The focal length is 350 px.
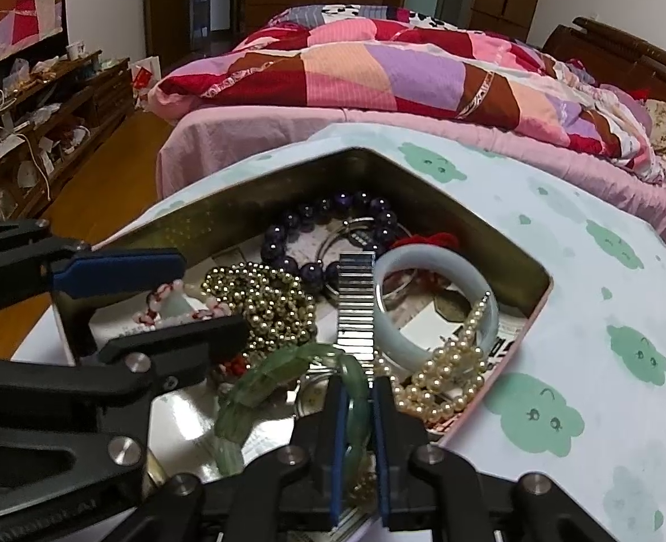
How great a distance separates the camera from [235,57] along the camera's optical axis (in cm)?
76.9

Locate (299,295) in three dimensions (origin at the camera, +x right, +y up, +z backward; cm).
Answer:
(-1.5, -1.1, -16.2)

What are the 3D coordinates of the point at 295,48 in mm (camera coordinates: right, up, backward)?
(-117, 657, -878)

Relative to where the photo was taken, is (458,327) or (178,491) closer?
(178,491)

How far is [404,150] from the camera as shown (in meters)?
0.30

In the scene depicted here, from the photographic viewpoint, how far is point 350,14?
1.43 meters

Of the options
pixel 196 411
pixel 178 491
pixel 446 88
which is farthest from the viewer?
pixel 446 88

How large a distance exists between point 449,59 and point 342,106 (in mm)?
349

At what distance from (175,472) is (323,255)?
14.0 cm

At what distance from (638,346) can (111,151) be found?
2.08 metres

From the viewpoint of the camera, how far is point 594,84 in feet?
4.29

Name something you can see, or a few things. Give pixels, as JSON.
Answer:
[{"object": "green bangle", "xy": [273, 375]}]

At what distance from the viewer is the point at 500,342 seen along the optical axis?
6.51 inches

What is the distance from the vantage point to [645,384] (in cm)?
15.4

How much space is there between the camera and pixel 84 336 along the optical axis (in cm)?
13.8

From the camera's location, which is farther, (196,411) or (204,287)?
(204,287)

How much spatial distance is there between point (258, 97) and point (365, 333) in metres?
0.74

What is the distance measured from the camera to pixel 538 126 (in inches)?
30.99
